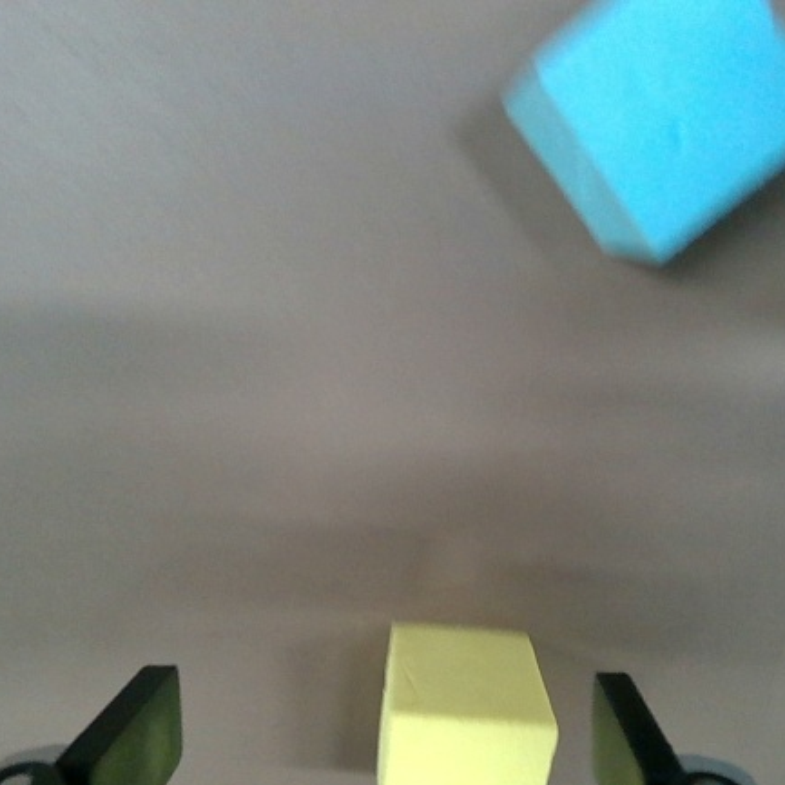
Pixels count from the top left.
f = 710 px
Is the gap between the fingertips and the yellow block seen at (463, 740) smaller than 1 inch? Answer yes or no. No.
